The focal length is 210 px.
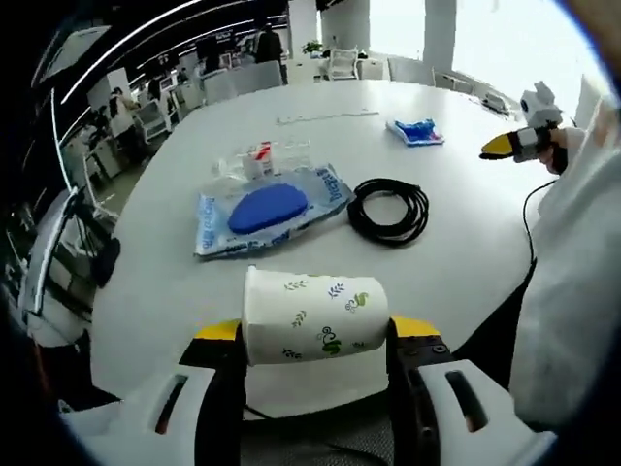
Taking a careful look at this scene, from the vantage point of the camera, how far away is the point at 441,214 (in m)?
0.220

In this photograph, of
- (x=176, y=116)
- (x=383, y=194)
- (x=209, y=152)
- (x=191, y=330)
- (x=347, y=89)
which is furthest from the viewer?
(x=176, y=116)

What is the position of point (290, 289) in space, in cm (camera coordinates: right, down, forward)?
(-1.3, 2.9, 9.9)

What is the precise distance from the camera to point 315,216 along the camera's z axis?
0.237 m

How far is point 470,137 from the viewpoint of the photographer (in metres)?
0.327

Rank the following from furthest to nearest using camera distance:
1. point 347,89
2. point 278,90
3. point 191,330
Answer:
1. point 278,90
2. point 347,89
3. point 191,330

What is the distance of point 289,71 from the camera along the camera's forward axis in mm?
2364

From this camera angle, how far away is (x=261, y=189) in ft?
0.907

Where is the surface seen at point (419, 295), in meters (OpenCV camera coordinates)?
(0.097, 0.061, 0.170)

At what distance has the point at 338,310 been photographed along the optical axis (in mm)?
96

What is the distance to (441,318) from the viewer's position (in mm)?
151

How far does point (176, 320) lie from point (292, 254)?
16.8cm

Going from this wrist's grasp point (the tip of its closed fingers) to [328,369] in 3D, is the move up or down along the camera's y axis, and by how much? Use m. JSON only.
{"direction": "down", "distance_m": 0.066}

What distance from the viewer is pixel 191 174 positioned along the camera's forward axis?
1.226 ft

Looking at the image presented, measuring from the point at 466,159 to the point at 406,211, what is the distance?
197 mm

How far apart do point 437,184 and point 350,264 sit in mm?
175

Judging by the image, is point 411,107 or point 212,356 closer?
point 212,356

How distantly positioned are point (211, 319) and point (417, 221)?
0.253 metres

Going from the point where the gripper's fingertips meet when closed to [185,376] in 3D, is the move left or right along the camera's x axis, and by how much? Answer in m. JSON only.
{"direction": "left", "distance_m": 0.047}

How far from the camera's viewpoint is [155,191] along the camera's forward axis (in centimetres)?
37.4

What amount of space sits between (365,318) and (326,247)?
0.125m

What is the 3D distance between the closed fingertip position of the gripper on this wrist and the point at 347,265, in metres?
0.086

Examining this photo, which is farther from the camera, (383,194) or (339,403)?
(383,194)

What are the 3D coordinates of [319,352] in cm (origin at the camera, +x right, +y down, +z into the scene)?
(0.2, 6.2, 9.1)

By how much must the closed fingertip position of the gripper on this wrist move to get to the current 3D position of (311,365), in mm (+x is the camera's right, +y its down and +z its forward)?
(-2, 65, 25)

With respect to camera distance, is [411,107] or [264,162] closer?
[264,162]

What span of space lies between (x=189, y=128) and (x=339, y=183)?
720mm
